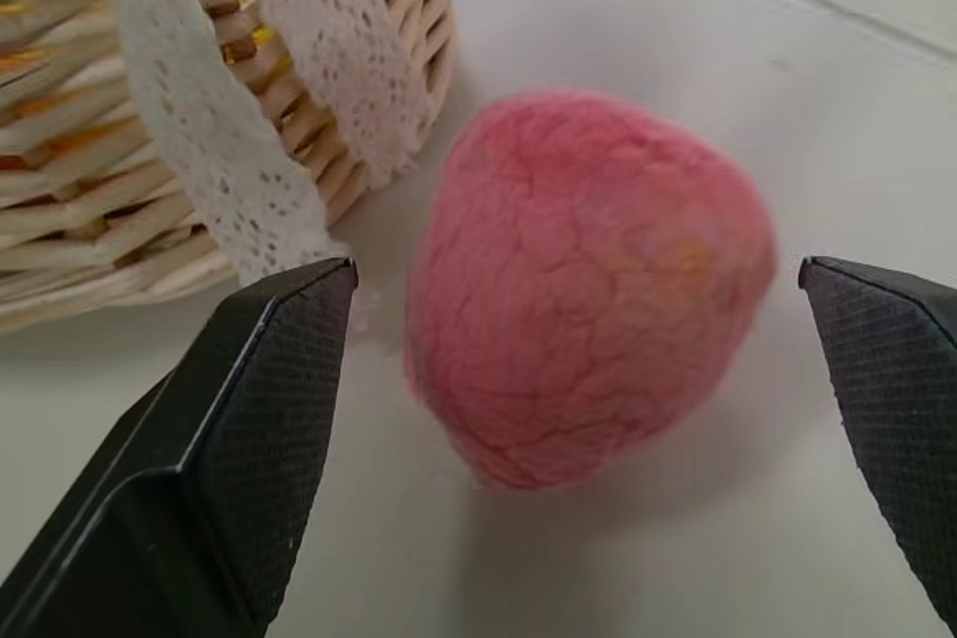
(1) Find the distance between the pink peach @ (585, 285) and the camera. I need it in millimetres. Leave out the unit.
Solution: 85
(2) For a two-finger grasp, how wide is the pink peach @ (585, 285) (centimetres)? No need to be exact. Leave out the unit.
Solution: 5
